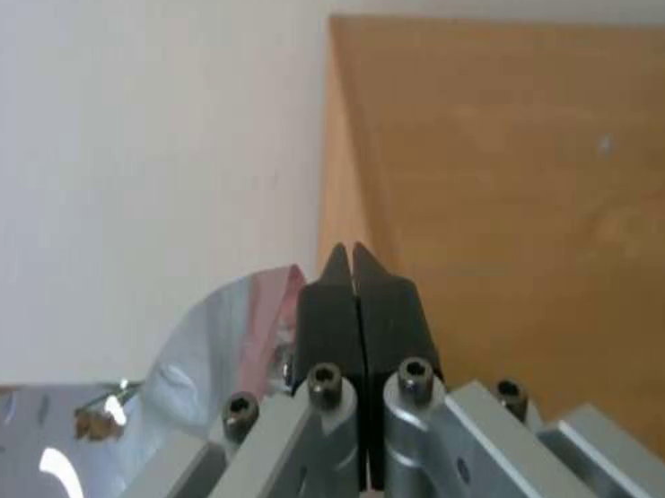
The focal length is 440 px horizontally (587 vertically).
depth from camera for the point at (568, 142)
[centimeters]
25.9
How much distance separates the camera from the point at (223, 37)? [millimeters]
386
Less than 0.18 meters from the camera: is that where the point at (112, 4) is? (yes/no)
No.
